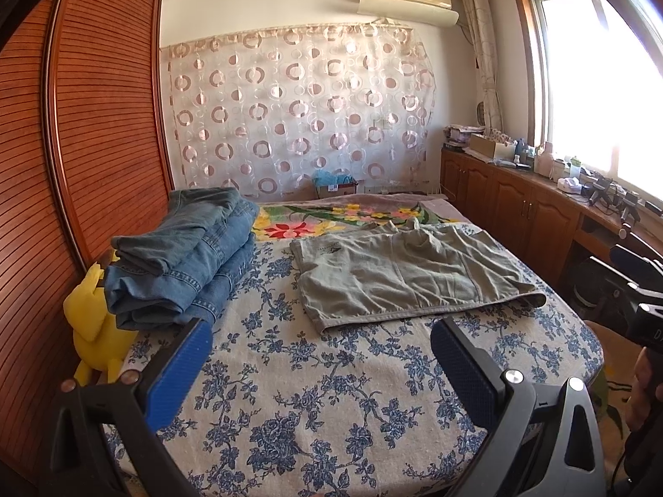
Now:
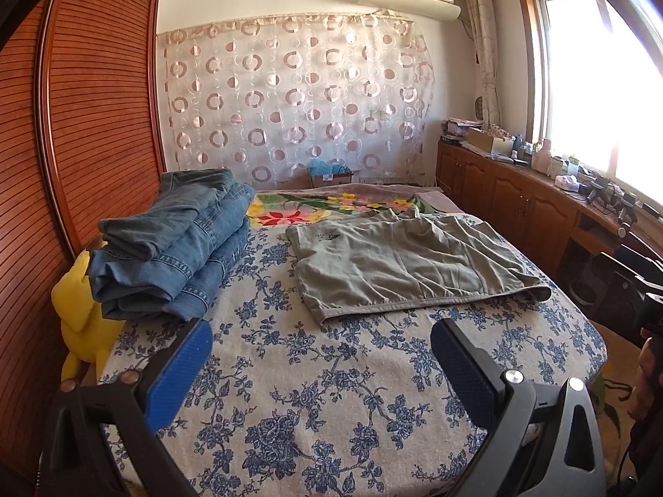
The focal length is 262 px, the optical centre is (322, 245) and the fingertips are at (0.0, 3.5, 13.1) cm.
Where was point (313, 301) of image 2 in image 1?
[314, 312]
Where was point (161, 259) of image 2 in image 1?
[172, 274]
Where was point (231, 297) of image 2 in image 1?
[238, 309]
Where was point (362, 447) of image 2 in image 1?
[357, 446]
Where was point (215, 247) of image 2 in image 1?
[222, 262]
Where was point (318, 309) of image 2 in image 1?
[318, 319]
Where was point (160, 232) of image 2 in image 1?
[170, 249]
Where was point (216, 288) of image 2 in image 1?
[224, 300]
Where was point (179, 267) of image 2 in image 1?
[189, 282]
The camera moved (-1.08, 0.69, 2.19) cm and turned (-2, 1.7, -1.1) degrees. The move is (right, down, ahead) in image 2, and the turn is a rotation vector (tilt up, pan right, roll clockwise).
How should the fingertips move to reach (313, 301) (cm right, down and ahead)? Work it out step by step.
Match in image 1: (314, 312)
Lens distortion: small
Corrected for the turn = (314, 312) rotated by (2, -1.7, 1.1) degrees = (305, 302)
Disparity in x = 305 - 313 = -8 px, too small to triangulate
Depth by eye: about 31.0 cm
Right of the camera: about -1.1 cm
Down from the camera: about 6.8 cm
From the fingertips = (right, down, depth) - fingertips = (-1.1, 6.8, 31.0) - (0.0, 3.5, 13.1) = (-1.1, 3.3, 17.9) cm
Between the fingers? no
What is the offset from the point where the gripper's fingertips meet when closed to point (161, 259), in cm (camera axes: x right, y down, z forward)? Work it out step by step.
Match in image 1: (172, 274)
Lens distortion: too large to triangulate
Depth by eye: about 25.9 cm
Right of the camera: about -18.4 cm
Down from the camera: about 1.6 cm
From the fingertips = (right, down, depth) - fingertips = (-18.4, 1.6, 25.9) - (0.0, 3.5, 13.1) = (-18.4, -1.9, 12.8) cm
Between the fingers? no
